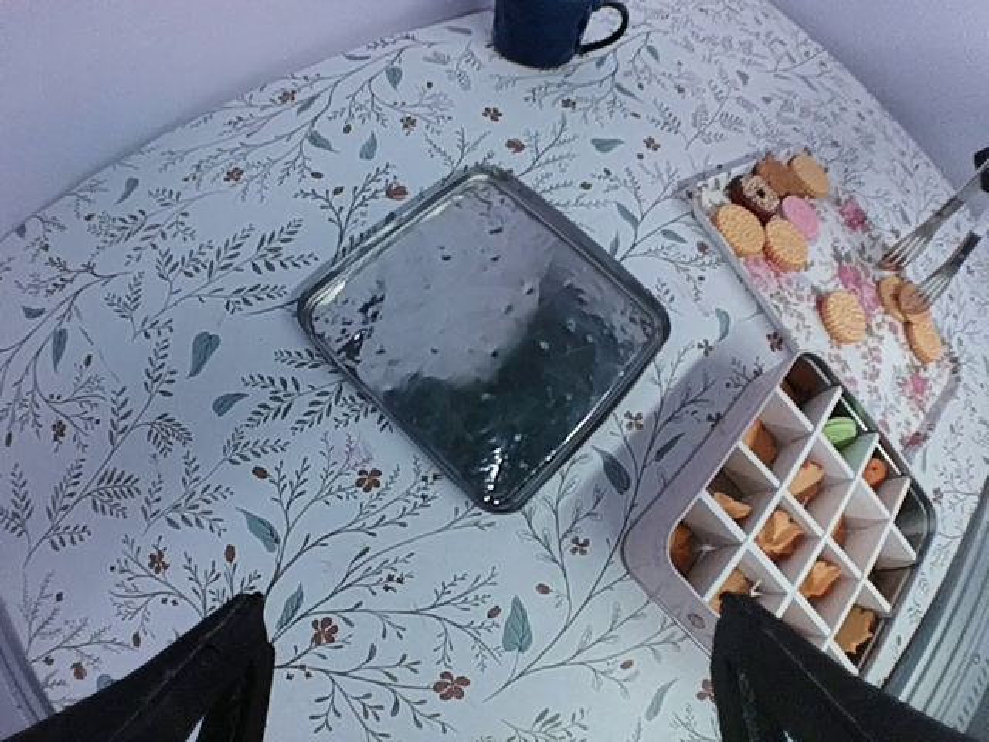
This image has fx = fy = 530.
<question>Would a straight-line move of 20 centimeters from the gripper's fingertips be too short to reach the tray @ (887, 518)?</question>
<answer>yes</answer>
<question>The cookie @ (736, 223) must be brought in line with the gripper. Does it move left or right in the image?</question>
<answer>left</answer>
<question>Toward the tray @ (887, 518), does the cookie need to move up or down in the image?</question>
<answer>down</answer>
